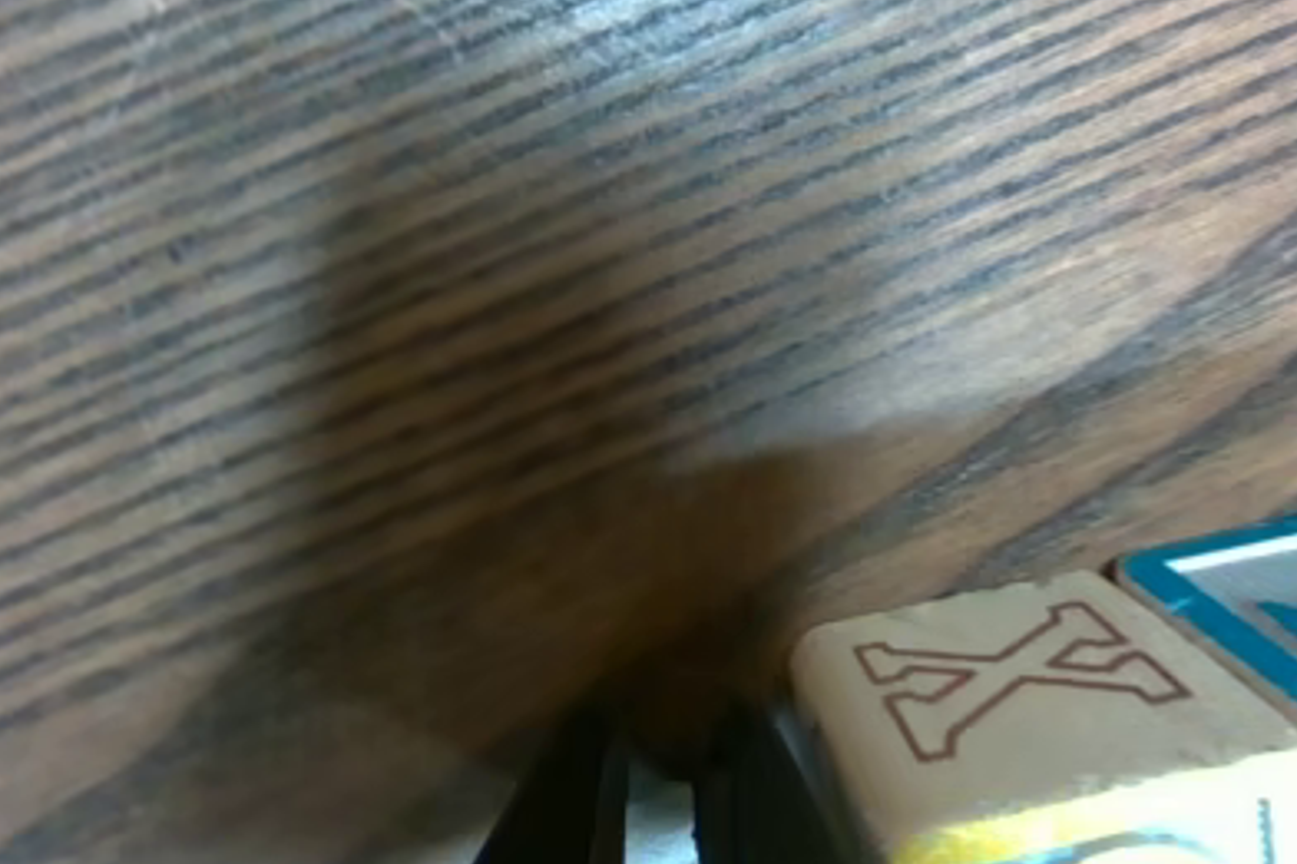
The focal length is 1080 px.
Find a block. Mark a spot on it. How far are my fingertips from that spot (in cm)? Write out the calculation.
Where the fingertips would meet: at (642, 754), depth ~ 9.5 cm
Block: at (1057, 756), depth ~ 7.5 cm
Ahead = object depth - fingertip depth = 7.5 - 9.5 = -2.0 cm
Right of the fingertips ~ 2.9 cm
Down from the fingertips ~ -0.7 cm
Total distance = sqrt(ahead**2 + right**2 + down**2) = sqrt((-2.0)**2 + 2.9**2 + (-0.7)**2) = 3.6 cm
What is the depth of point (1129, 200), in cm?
8.9
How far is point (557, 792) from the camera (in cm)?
7.4
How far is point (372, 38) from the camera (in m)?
0.082
